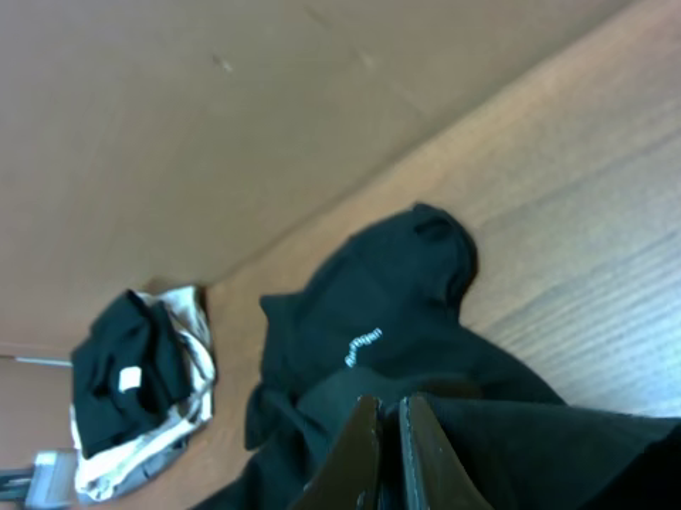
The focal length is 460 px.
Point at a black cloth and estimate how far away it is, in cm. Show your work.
Pixel: (131, 340)
Edges: (101, 314), (142, 432)
Apparent size = sqrt((142 - 101)**2 + (432 - 314)**2) = 125 px
Real size ~ 18.6 cm
Depth = focal length * real size / apparent size = 460 * 18.6 / 125 = 68.4 cm
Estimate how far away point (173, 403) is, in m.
0.646
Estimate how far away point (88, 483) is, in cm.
68.2
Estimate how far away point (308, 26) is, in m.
0.451
